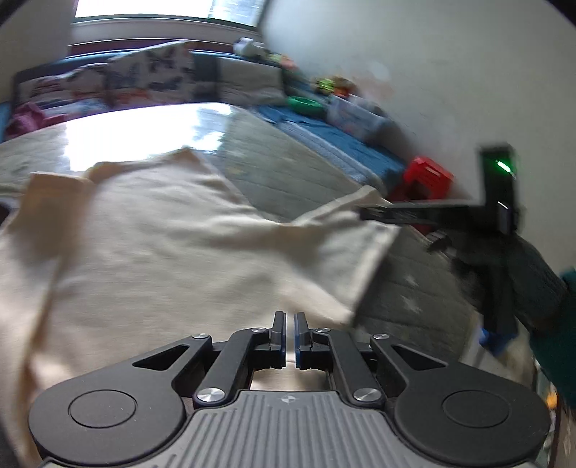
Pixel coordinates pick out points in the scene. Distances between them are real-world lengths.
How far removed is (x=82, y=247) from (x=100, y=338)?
0.293 feet

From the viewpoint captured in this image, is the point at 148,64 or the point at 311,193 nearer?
the point at 311,193

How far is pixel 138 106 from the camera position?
50.03 inches

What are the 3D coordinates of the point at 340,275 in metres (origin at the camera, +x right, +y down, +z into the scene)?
(0.047, 0.020, 0.248)

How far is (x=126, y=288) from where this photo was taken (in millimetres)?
167

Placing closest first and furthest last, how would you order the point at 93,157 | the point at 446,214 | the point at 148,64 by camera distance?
1. the point at 446,214
2. the point at 93,157
3. the point at 148,64

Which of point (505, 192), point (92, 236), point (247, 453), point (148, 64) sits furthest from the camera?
point (148, 64)

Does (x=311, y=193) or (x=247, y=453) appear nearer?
(x=247, y=453)

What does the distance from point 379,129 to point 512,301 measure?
6.224 feet

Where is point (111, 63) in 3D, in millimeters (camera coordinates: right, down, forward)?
(-1077, -1144, 1024)

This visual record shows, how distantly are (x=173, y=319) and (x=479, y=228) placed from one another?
259 millimetres

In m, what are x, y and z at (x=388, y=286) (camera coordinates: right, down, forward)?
(0.104, 0.035, 0.266)

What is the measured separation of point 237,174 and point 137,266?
19.8 centimetres

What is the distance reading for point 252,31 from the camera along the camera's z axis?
2.21 metres

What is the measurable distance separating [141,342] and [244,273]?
98mm

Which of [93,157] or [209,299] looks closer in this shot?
[209,299]

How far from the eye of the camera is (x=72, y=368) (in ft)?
0.36

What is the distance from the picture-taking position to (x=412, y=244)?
0.35 m

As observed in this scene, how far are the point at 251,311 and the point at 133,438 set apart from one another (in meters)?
0.15

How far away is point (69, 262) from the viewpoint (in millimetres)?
161

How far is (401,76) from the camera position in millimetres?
1612

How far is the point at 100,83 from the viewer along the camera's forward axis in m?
1.05

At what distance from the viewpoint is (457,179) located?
1.64 meters
